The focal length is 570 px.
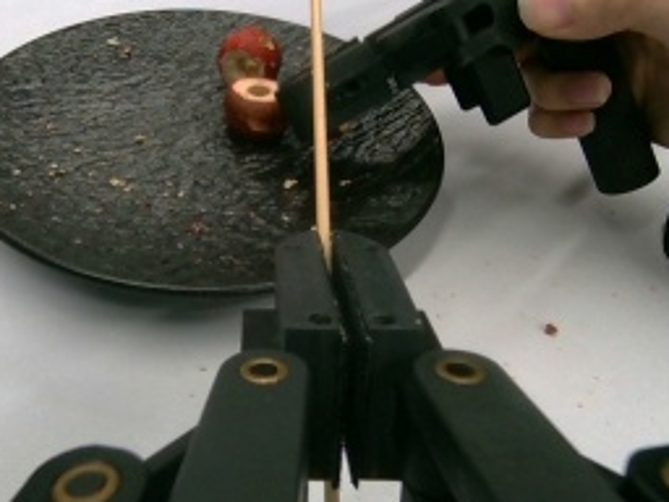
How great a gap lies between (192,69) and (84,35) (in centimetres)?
5.8

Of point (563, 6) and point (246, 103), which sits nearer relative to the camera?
point (563, 6)

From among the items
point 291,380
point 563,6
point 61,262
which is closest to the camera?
point 291,380

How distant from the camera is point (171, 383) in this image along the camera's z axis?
175 mm

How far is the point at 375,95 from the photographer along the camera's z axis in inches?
8.28

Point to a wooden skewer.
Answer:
[320, 87]

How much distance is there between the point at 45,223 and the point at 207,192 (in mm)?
65

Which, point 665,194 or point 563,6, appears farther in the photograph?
point 665,194

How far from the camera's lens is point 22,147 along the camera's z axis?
21.6 cm

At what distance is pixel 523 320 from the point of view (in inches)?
8.73

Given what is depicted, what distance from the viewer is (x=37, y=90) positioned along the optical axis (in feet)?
0.798

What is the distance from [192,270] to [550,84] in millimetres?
156

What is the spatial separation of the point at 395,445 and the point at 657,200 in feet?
0.858

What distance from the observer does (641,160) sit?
24.4 cm

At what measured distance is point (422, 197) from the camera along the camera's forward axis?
0.228m

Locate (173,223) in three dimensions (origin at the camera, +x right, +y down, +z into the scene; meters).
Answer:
(-0.061, -0.010, 0.208)

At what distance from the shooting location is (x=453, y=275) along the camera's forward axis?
23.2 cm

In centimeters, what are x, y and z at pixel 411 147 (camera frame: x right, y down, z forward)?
(3.3, -4.6, 25.5)
